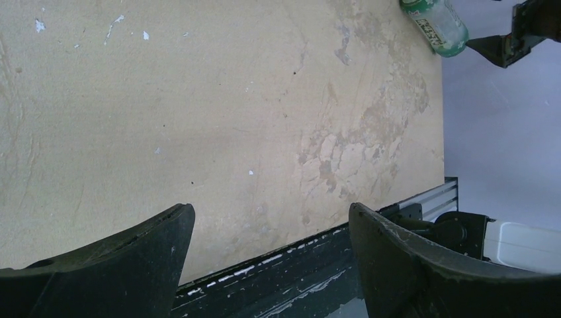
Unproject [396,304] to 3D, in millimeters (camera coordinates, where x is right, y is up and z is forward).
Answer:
(34, -44, 87)

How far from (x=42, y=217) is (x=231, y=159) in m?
0.161

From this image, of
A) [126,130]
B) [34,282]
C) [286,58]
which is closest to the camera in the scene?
[34,282]

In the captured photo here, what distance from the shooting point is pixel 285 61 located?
348mm

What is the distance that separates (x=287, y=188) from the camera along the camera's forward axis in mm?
353

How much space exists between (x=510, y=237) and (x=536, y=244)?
0.025m

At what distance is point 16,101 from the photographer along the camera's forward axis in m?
0.196

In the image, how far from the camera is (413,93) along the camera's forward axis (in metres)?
0.553

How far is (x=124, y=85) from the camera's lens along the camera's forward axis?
23.7cm

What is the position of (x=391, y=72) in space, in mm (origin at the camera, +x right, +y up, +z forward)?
(188, 157, 499)

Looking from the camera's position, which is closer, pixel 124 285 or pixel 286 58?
pixel 124 285

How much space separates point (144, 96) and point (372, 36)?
1.219 ft

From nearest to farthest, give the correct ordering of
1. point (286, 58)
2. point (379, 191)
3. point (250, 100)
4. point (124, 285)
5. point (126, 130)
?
point (124, 285), point (126, 130), point (250, 100), point (286, 58), point (379, 191)

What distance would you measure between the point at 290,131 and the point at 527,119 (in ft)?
1.744

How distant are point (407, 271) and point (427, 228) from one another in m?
0.412

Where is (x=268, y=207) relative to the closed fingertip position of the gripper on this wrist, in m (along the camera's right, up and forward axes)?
(-0.011, -0.029, 0.188)

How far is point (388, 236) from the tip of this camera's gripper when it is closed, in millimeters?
68

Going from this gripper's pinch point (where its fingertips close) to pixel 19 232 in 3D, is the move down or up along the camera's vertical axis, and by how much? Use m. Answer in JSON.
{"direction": "down", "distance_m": 0.026}

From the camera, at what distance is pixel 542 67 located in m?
0.540

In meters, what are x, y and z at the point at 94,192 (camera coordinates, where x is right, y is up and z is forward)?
(-0.151, -0.024, 0.226)

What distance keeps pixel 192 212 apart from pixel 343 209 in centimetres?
31.0

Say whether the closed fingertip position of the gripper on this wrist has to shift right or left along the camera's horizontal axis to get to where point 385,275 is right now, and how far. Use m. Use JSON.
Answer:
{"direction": "right", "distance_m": 0.041}

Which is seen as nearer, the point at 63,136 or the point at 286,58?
the point at 63,136

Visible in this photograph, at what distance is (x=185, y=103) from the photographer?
27.1 cm

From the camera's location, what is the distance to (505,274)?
56mm

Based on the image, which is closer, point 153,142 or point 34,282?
point 34,282

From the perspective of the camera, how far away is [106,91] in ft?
0.751
